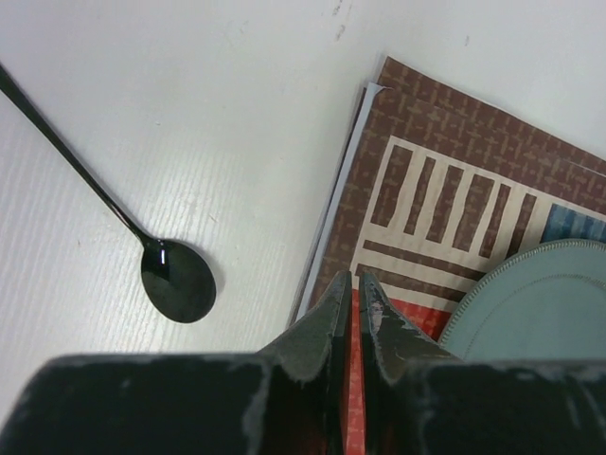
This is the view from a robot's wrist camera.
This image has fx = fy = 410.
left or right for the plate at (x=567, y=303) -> right
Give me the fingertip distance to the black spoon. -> about 14.3 cm
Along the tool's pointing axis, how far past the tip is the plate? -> about 7.6 cm
